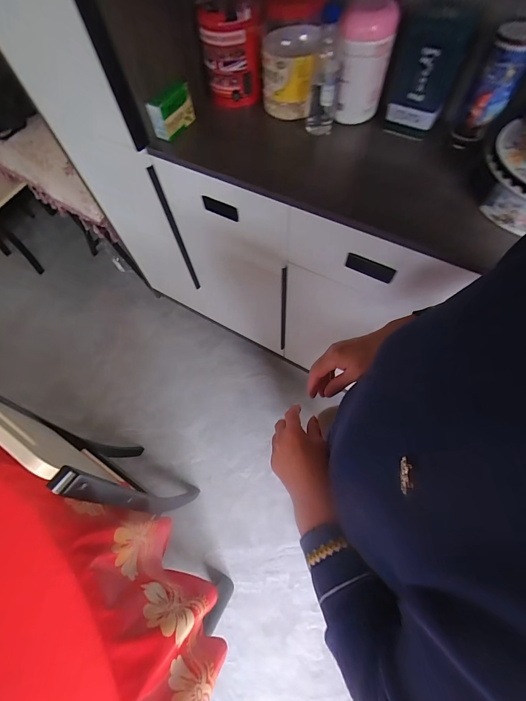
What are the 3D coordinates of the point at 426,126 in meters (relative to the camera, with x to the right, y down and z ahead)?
(0.357, -0.492, 0.680)

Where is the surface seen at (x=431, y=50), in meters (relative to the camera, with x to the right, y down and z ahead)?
(0.316, -0.566, 0.589)

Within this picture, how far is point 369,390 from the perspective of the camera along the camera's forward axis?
369 mm

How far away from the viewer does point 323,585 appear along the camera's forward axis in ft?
0.986

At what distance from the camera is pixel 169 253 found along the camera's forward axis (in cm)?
108.3

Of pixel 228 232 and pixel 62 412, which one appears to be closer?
pixel 228 232

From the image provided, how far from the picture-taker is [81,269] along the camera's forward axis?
1.824 meters

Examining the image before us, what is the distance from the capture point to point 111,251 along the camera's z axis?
5.503 feet

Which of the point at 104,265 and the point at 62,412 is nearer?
the point at 62,412

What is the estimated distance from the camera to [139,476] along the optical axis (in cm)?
120.6

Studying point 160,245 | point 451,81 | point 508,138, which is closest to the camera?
point 508,138

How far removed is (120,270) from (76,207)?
1.889 feet

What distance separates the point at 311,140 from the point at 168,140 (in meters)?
0.348

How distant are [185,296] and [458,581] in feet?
4.441

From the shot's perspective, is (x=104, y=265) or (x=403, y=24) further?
(x=104, y=265)

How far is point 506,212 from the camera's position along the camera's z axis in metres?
0.543

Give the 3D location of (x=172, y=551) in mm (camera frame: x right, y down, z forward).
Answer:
(-351, 770, 1105)

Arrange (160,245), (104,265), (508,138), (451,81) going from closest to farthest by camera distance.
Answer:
(508,138) → (451,81) → (160,245) → (104,265)

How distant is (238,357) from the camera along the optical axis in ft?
4.978

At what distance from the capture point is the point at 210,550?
3.706ft

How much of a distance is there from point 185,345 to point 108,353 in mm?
395

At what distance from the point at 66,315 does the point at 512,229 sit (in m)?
2.058

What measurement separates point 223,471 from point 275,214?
1.024m
